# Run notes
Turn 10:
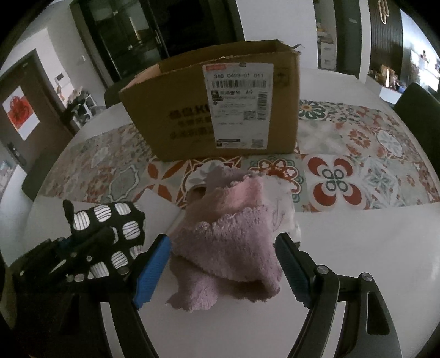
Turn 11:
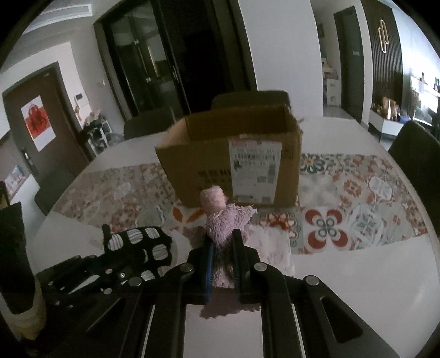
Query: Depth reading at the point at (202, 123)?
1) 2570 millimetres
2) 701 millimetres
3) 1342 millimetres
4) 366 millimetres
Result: 4)
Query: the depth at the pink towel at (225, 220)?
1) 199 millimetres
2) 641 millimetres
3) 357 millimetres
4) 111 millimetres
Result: 4)
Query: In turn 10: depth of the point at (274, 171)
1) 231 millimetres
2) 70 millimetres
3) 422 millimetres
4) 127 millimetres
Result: 1)
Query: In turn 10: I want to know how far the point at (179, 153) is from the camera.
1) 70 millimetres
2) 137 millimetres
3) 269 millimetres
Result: 3)
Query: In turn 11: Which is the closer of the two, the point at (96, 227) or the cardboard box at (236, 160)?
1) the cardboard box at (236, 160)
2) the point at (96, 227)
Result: 1)
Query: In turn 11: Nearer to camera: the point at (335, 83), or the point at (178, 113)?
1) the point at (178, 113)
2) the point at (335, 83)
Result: 1)
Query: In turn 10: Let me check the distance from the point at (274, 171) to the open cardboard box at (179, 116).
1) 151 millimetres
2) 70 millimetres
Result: 1)
